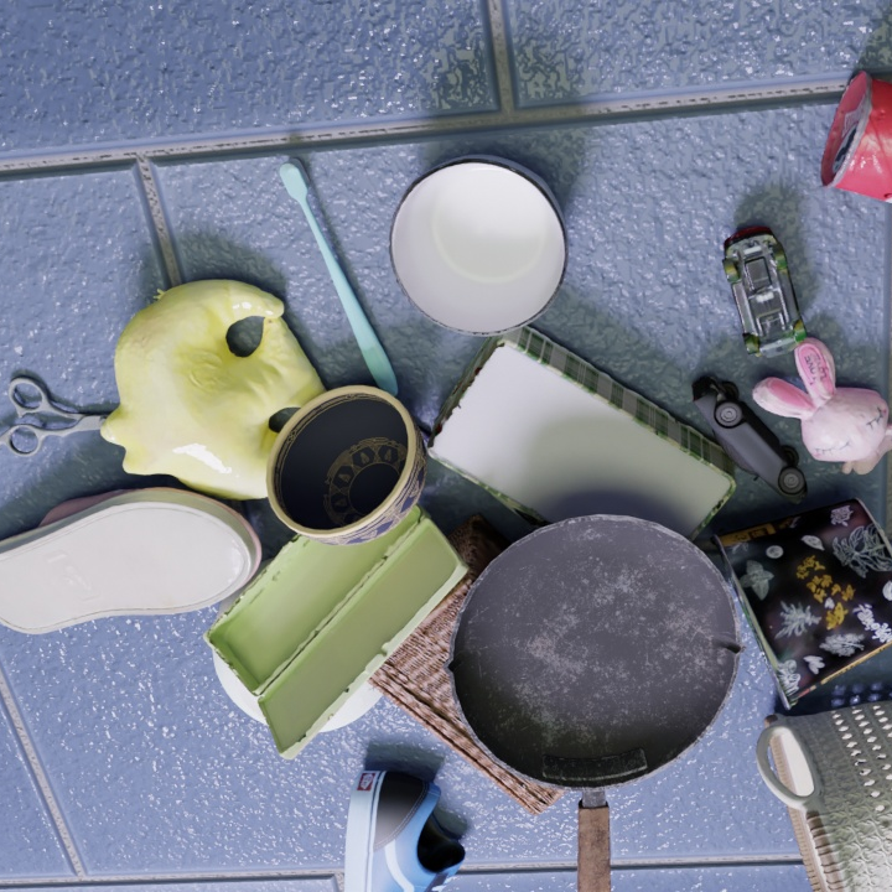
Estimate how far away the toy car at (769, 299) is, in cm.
76.3
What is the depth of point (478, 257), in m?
0.71
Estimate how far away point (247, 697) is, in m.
0.87
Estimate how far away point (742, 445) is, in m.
0.79
